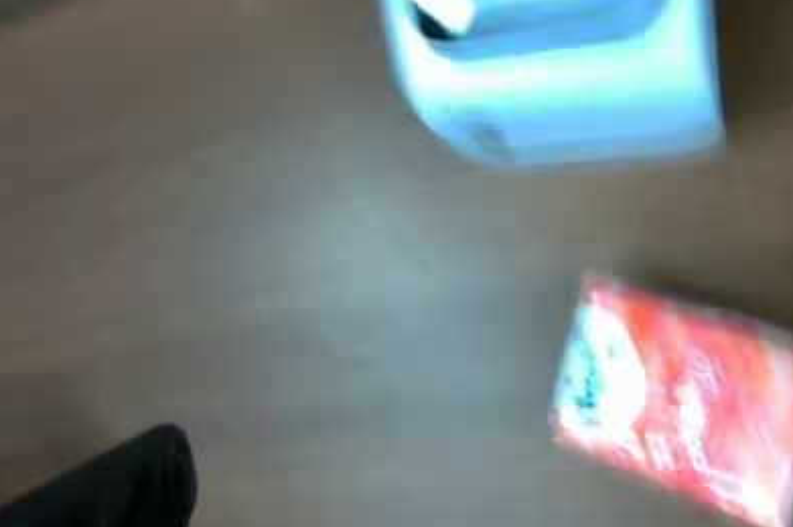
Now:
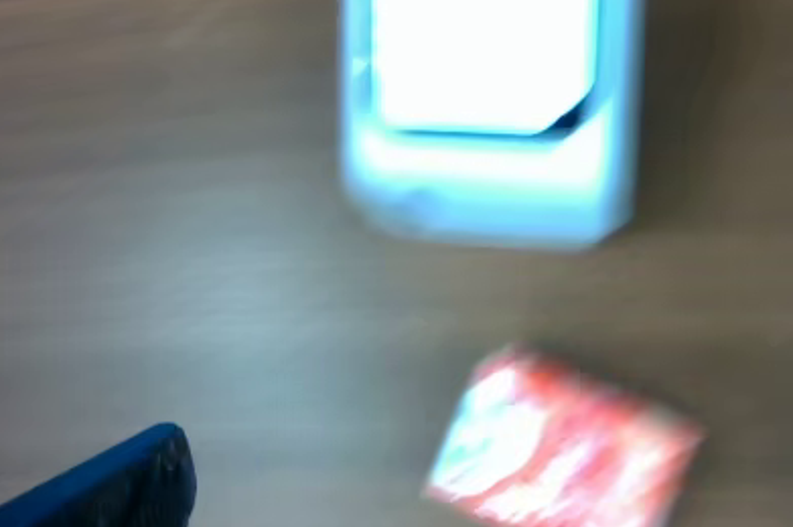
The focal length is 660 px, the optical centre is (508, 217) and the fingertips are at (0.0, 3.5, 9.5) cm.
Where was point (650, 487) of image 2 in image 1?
[791, 424]
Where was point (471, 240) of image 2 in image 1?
[567, 160]
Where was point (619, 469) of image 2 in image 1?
[751, 405]
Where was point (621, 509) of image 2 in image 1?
[766, 451]
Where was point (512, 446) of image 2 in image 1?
[626, 389]
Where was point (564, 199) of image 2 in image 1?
[658, 93]
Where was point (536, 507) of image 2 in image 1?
[672, 454]
